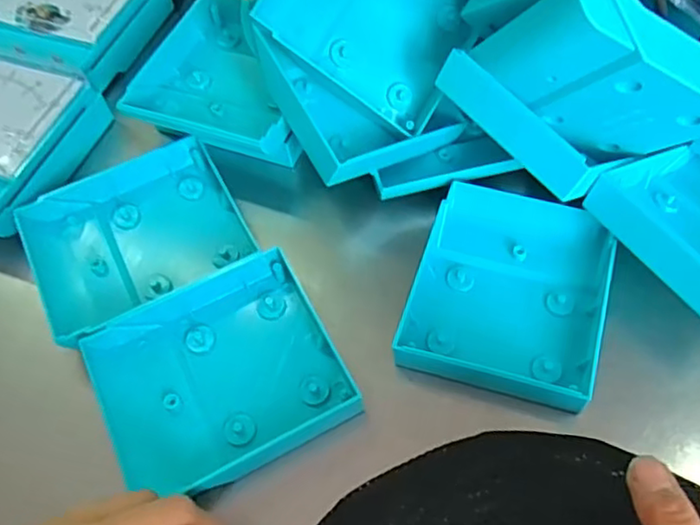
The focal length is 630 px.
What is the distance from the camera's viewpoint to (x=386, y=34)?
15.46 inches

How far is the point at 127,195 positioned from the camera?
16.29 inches

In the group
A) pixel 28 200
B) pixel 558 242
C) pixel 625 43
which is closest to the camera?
pixel 625 43

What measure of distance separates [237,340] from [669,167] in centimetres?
28.0

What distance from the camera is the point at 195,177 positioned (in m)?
0.42

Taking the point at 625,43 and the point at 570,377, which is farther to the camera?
the point at 570,377

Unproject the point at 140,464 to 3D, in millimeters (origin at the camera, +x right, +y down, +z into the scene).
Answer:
(-98, 96, 308)

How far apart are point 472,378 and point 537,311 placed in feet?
0.18

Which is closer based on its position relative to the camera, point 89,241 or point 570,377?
point 570,377

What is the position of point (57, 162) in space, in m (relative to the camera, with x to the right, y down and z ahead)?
(-0.178, -0.061, 0.414)

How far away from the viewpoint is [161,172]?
0.42 m

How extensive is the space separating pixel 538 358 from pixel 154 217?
0.25 m

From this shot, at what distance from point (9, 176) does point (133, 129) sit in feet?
0.33

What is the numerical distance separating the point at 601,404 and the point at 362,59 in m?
0.24

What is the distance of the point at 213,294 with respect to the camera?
0.37 m

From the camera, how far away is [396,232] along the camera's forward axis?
0.41 meters

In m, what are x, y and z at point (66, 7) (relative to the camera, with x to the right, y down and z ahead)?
(-0.193, -0.175, 0.467)

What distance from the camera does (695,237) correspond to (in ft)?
1.14

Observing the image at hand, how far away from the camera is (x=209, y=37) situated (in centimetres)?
45.9

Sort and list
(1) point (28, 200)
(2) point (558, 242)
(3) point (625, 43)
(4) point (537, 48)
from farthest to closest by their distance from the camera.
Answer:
(1) point (28, 200) → (2) point (558, 242) → (4) point (537, 48) → (3) point (625, 43)

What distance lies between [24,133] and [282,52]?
16.6 cm

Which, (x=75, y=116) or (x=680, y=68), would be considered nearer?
(x=680, y=68)

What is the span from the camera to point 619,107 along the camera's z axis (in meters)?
0.31
